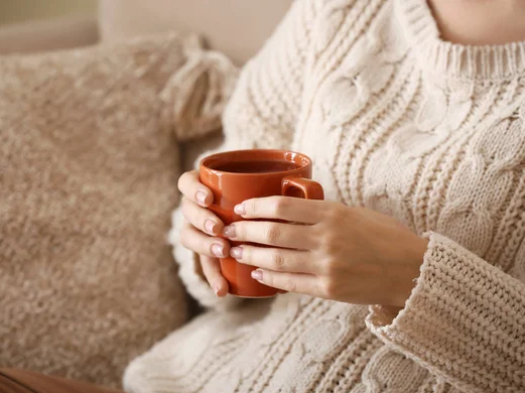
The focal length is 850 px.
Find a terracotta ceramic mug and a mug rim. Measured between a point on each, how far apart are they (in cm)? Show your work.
Terracotta ceramic mug: pixel (250, 184), depth ≈ 60.1 cm
Mug rim: pixel (253, 150), depth ≈ 65.6 cm
Offset in the image plane ≈ 2.8 cm
Depth offset = 65.6 - 60.1 = 5.5 cm
Total distance = √(offset in the image plane² + depth offset²) = √(2.8² + 5.5²) = 6.2 cm
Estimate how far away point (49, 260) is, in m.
0.844
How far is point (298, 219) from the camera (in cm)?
59.6
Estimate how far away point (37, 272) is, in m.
0.836
